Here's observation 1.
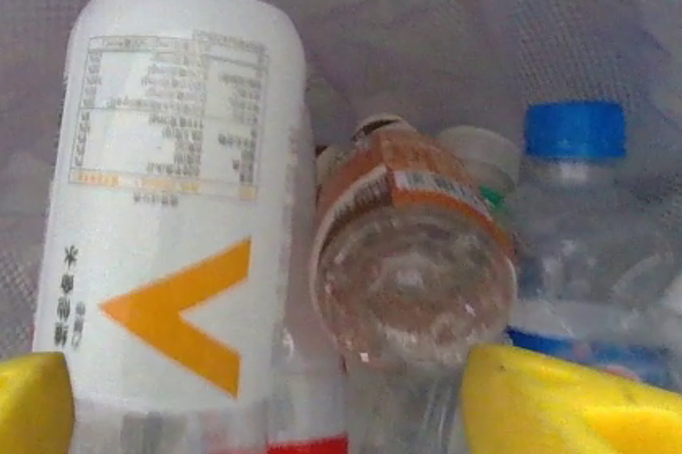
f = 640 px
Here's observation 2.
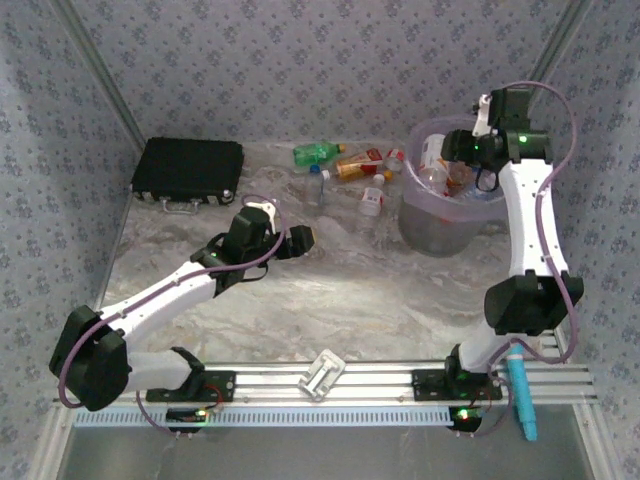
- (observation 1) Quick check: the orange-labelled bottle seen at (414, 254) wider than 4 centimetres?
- Yes
